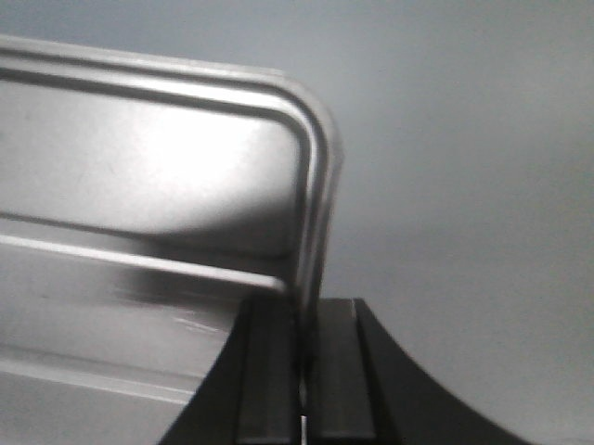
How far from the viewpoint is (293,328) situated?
10.5cm

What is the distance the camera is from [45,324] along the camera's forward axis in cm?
13.9

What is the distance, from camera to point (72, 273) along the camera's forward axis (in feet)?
0.436

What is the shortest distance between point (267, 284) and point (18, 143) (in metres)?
0.079

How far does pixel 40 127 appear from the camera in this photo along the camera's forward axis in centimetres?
12.7

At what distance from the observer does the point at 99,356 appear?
142 mm

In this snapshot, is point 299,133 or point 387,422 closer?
point 387,422

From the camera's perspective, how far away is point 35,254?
13.1 centimetres

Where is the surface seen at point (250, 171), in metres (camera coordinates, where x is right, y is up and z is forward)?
(-0.012, 0.009, 0.121)

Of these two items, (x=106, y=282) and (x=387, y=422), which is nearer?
(x=387, y=422)

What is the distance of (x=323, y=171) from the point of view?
0.381ft

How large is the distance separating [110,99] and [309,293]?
73mm

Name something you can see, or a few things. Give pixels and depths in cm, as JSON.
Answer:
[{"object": "tray", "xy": [148, 175], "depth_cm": 12.6}]

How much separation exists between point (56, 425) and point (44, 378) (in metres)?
0.018

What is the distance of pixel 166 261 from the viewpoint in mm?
129

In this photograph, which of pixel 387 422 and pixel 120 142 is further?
pixel 120 142

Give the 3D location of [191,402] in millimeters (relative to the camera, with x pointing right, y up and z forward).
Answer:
(-17, -32, 76)
